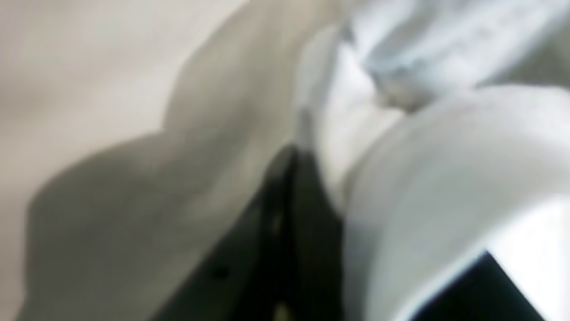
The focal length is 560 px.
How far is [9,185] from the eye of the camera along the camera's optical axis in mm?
123

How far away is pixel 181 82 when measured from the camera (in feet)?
0.473

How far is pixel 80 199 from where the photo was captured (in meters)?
0.127

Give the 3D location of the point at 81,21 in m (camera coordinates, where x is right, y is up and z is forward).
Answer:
(-0.046, 0.031, 0.138)

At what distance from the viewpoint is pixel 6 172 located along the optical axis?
123mm

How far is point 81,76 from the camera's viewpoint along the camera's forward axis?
0.136 metres

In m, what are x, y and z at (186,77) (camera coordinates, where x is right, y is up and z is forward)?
(-0.024, 0.020, 0.145)

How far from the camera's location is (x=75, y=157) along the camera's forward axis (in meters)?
0.131

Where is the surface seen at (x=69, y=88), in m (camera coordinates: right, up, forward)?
(-0.047, 0.015, 0.134)

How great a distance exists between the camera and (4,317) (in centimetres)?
11.7

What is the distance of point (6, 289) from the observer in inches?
4.68

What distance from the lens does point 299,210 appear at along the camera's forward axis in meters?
0.098
